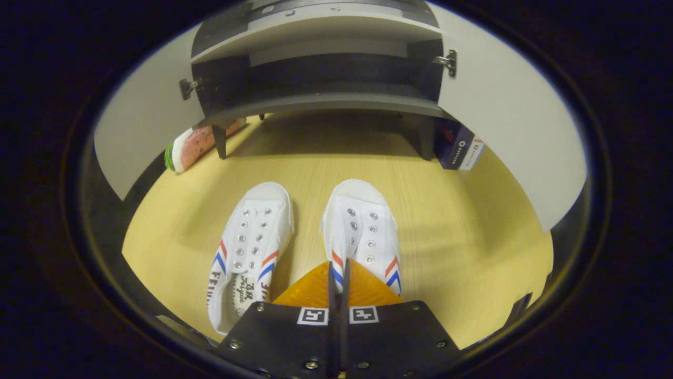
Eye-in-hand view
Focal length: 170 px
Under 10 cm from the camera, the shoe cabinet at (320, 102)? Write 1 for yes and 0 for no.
0
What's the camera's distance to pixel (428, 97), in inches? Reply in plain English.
Along the camera's viewing axis, pixel (428, 97) is 10.6 in out.
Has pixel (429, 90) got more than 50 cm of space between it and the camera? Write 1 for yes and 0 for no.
0
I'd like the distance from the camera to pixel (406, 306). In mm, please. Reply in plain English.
The range from the camera to pixel (406, 306) is 67 mm.
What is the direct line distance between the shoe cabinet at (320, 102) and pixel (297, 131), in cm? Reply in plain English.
The distance separating the shoe cabinet at (320, 102) and pixel (297, 131) is roughly 19.2 cm.
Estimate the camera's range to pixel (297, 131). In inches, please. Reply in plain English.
The distance between the lens and pixel (297, 131) is 16.1 in.
